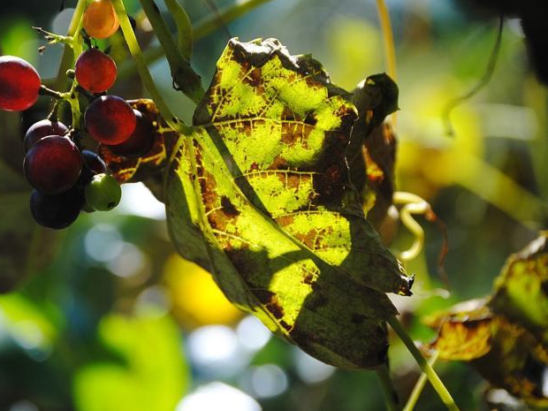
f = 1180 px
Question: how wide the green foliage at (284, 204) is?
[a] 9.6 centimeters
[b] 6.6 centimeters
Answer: b

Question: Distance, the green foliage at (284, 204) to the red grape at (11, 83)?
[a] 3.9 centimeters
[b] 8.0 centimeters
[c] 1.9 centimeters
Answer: b

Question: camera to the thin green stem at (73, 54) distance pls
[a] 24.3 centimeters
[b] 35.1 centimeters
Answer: b

